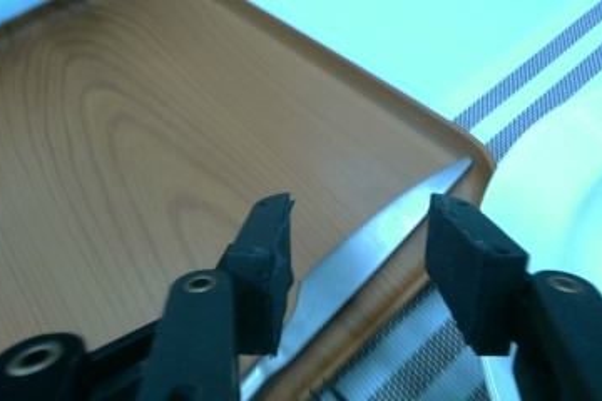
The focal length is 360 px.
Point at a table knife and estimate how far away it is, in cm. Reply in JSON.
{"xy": [350, 263], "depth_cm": 15.2}
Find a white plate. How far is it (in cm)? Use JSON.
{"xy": [584, 196], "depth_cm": 13.1}
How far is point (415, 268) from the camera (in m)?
0.148
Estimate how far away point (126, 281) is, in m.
0.166
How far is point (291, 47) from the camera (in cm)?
24.3
